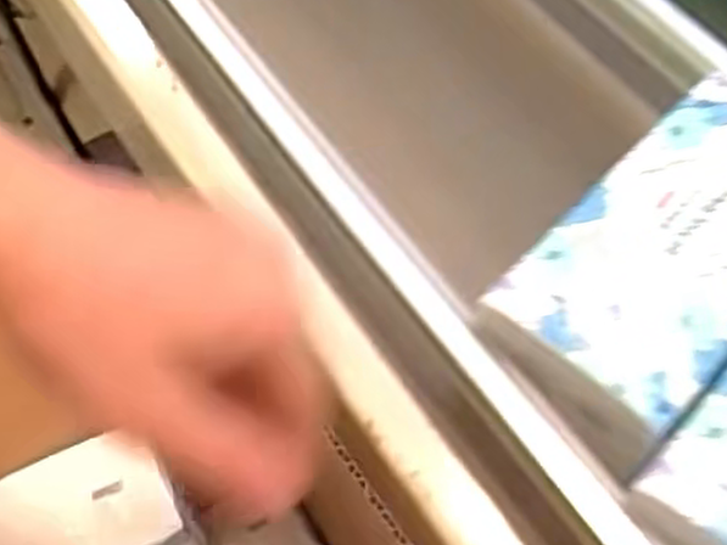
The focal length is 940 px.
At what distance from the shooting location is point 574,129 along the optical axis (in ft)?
1.637

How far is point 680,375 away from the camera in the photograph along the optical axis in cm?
35.3

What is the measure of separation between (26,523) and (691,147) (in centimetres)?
35.5

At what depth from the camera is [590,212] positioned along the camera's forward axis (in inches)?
15.41

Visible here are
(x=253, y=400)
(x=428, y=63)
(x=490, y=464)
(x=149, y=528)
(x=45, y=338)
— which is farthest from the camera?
(x=428, y=63)

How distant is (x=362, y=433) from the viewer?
0.419m

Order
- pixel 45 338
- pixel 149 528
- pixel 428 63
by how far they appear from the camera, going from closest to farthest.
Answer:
pixel 45 338 → pixel 149 528 → pixel 428 63

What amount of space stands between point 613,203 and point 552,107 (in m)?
0.132

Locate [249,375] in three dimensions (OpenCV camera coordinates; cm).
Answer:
(-3.2, 2.9, 26.8)

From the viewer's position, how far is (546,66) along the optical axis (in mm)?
519

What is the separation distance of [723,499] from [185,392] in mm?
193

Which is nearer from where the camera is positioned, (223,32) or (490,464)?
(490,464)

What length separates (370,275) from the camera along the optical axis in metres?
0.428

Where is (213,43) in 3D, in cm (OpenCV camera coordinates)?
(-7.8, -12.1, 49.3)

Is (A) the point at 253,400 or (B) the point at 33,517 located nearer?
(A) the point at 253,400

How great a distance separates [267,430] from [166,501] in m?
0.205

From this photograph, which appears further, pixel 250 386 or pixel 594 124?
pixel 594 124

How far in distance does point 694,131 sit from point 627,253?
0.074 m

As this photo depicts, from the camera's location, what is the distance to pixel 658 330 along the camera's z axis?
14.13 inches

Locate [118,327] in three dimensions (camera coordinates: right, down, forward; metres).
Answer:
(-0.064, 0.014, 0.249)

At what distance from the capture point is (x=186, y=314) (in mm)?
254

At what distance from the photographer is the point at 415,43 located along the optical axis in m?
0.562

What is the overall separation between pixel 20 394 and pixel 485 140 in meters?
0.276
